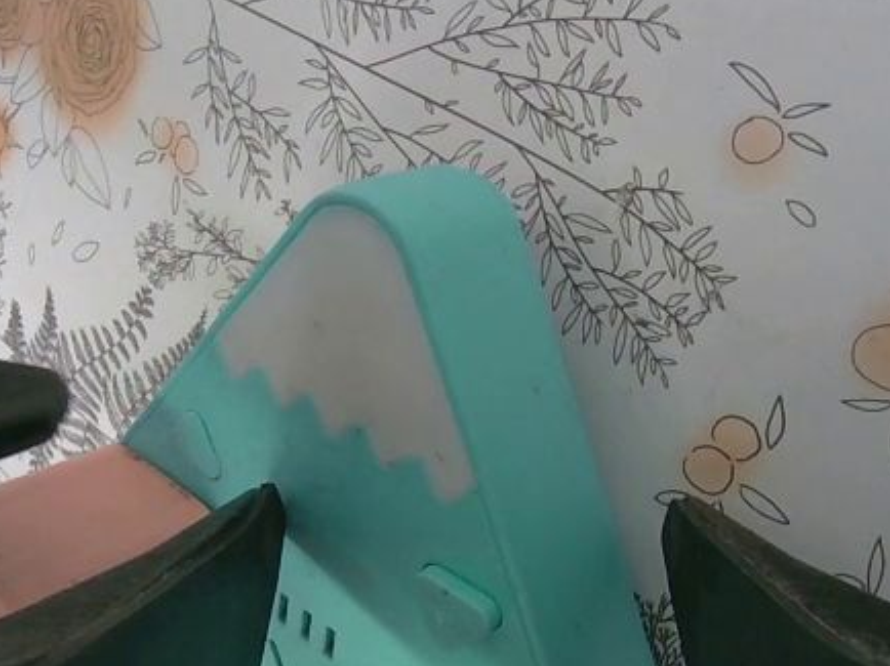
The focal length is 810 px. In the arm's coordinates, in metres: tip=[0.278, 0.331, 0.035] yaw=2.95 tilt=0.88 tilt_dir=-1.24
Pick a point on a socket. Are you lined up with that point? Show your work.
Socket: at (419, 537)
Where the gripper would land if lowered straight down: (472, 512)
Error right in the image ≈ 0.002 m
Error up in the image ≈ 0.000 m
Image right, in the arm's axes = (cos(yaw), sin(yaw)) = (cos(2.95), sin(2.95)) = (-0.982, 0.190)
Image up, in the arm's axes = (-sin(yaw), cos(yaw)) = (-0.190, -0.982)
Move = error right × image right + error up × image up = 0.002 × (-0.982, 0.190) + 0.000 × (-0.190, -0.982) = (-0.002, 0.000) m
New position = tip + move = (0.278, 0.331) + (-0.002, 0.000) = (0.276, 0.331) m
Length of the move = √((-0.002)² + 0.000²) = 0.002 m
Lined up (within 0.02 m)? 0.002 < 0.02, so yes
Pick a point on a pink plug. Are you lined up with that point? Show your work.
Pink plug: at (17, 523)
Where the gripper would land if lowered straight down: (472, 512)
Error right in the image ≈ -0.071 m
Error up in the image ≈ -0.002 m
Image right, in the arm's axes = (cos(yaw), sin(yaw)) = (cos(2.95), sin(2.95)) = (-0.982, 0.190)
Image up, in the arm's axes = (-sin(yaw), cos(yaw)) = (-0.190, -0.982)
Move = error right × image right + error up × image up = -0.071 × (-0.982, 0.190) + (-0.002) × (-0.190, -0.982) = (0.070, -0.012) m
New position = tip + move = (0.278, 0.331) + (0.070, -0.012) = (0.348, 0.319) m
Length of the move = √(0.070² + (-0.012)²) = 0.071 m
Lined up (within 0.02 m)? 0.071 ≥ 0.02, so no
